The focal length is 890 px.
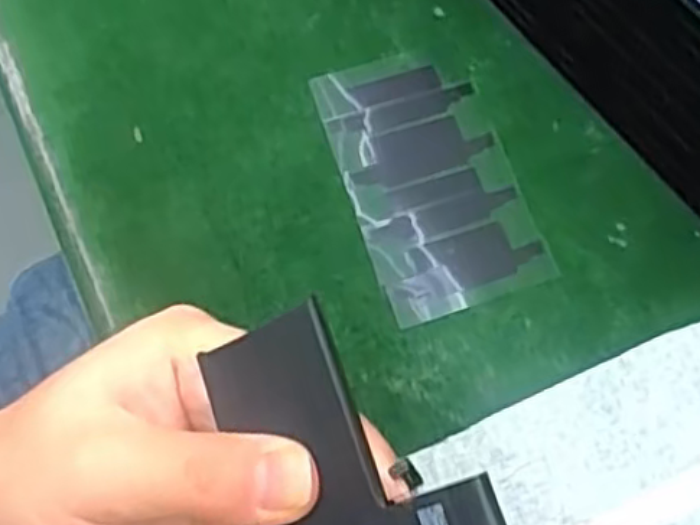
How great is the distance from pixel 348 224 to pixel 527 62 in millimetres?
90

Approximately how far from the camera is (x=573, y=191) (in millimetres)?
295

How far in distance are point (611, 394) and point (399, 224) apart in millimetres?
87

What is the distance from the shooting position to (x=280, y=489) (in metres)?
0.189

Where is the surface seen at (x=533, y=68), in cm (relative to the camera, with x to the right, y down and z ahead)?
(6.6, -7.0, 31.4)

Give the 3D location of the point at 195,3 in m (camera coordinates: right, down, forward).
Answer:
(-0.055, -0.093, 0.319)

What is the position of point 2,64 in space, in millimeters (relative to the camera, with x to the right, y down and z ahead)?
(-121, -69, 316)

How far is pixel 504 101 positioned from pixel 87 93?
14.5 centimetres

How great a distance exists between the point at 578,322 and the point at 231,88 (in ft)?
0.466

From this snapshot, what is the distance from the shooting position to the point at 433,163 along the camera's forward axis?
0.987 feet

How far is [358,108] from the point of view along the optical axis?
308 mm

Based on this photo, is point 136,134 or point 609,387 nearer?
point 609,387

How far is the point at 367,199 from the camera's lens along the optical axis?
29.7cm

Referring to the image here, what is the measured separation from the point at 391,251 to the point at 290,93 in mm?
68

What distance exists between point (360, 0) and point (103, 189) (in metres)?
0.113

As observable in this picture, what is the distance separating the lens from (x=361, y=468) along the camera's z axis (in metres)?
0.190

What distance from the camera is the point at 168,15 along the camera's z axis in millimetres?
319

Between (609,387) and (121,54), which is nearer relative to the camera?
(609,387)

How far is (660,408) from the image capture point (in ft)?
0.890

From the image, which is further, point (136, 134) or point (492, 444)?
point (136, 134)

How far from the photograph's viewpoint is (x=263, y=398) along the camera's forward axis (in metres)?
0.199
